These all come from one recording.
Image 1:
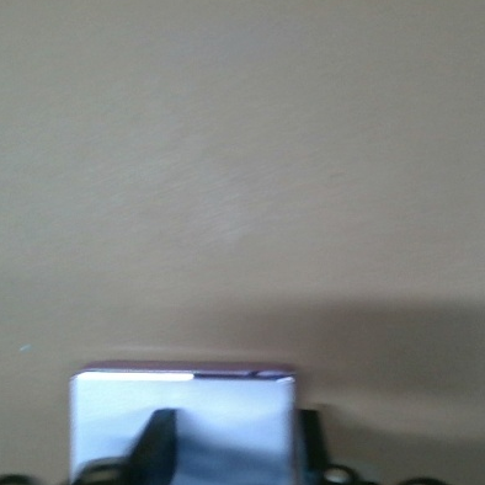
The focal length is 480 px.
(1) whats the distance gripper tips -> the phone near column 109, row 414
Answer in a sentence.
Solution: That's about 44 mm.
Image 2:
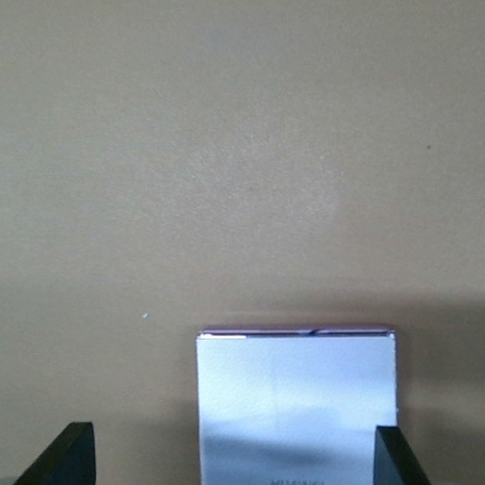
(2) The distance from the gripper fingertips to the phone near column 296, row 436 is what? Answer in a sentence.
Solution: Distance is 22 mm.
